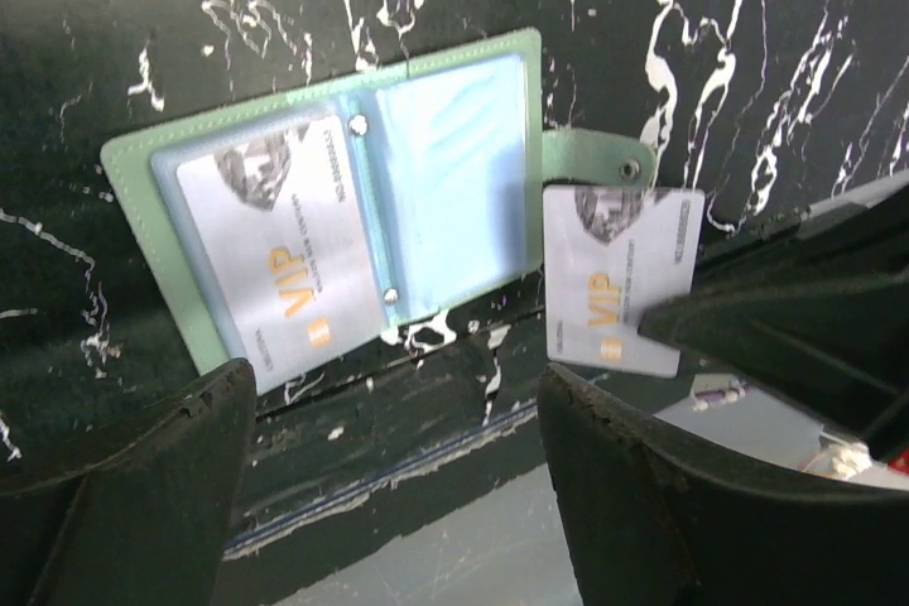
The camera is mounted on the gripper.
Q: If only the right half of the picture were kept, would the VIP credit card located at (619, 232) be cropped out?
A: No
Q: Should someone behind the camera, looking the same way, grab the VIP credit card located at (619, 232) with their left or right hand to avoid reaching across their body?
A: Right
